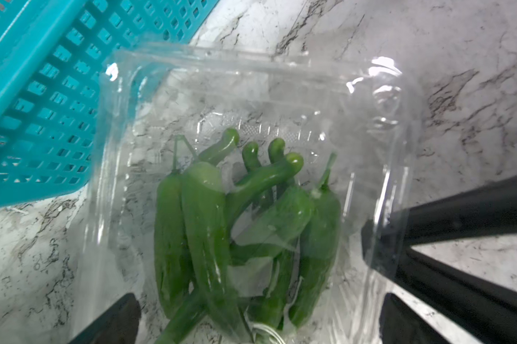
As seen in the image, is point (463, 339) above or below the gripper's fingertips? below
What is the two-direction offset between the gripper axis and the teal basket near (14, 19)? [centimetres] left by 25 centimetres, then up by 10 centimetres
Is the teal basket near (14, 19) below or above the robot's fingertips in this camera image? above
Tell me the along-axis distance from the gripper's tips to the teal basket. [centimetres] 23 centimetres
